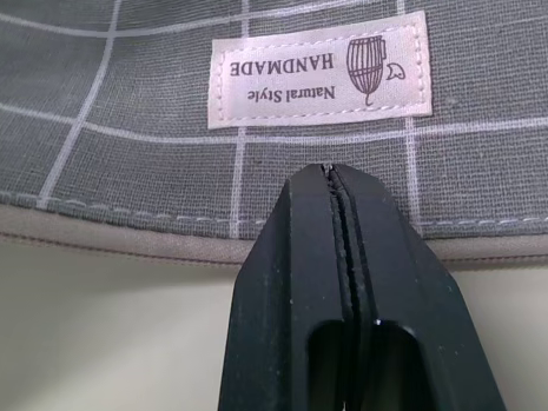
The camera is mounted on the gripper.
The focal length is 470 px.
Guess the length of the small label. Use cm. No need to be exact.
5
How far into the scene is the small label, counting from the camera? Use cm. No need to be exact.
10
